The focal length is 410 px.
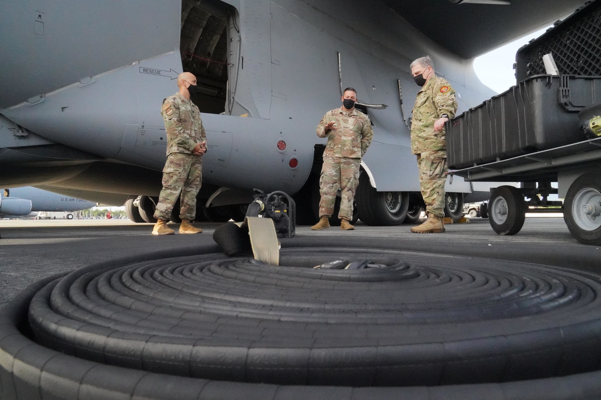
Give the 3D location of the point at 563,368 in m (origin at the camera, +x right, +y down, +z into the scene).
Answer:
(0.34, 0.22, 0.54)

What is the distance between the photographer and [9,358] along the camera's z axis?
527 millimetres

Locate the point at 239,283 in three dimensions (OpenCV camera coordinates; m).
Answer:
(-0.15, 0.21, 1.03)

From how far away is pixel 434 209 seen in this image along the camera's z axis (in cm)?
358

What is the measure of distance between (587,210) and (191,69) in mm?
5935

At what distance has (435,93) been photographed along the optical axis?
3.62 meters

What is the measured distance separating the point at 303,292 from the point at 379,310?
227 mm

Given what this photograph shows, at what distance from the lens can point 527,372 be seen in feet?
1.70

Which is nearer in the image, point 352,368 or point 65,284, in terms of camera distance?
point 352,368

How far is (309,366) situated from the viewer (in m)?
0.49

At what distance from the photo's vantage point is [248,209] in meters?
2.09

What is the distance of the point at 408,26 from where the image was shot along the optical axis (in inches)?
257

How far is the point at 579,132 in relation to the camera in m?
2.27

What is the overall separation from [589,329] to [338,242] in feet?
5.22

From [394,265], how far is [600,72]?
2242 mm

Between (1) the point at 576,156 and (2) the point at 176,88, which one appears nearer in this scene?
(1) the point at 576,156

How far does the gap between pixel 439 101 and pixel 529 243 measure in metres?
1.82

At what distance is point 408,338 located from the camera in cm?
55

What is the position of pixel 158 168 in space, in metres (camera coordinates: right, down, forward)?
(-1.43, -0.31, 4.16)

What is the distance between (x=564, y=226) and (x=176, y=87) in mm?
4384

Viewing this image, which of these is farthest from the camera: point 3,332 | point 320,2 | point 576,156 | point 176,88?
point 320,2

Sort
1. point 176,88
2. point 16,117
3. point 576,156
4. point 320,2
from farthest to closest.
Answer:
point 320,2 → point 176,88 → point 16,117 → point 576,156

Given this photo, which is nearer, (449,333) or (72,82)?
(449,333)
